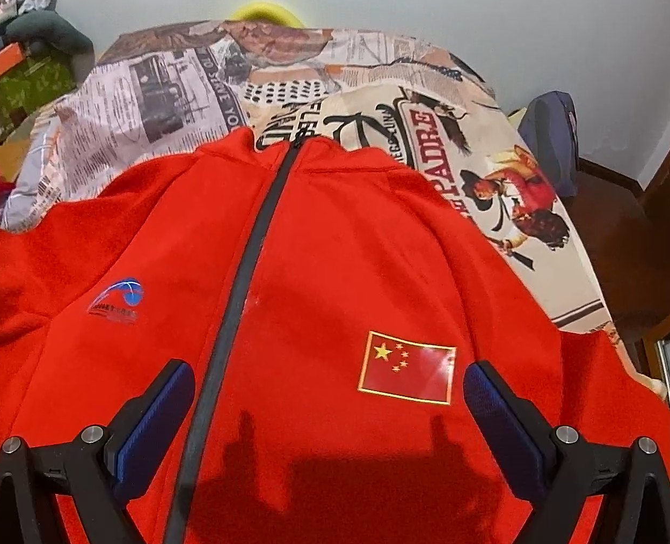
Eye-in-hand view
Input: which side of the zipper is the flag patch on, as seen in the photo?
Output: to the right of the zipper
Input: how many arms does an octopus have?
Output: eight
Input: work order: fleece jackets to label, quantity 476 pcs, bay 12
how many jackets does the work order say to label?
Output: 476 pcs
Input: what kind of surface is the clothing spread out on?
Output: a bed-like surface with a printed cover
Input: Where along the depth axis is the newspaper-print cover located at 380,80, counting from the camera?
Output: 0.401 meters
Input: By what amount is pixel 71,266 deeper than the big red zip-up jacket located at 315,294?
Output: 0.050 meters
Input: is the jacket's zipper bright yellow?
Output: no, it's dark grey
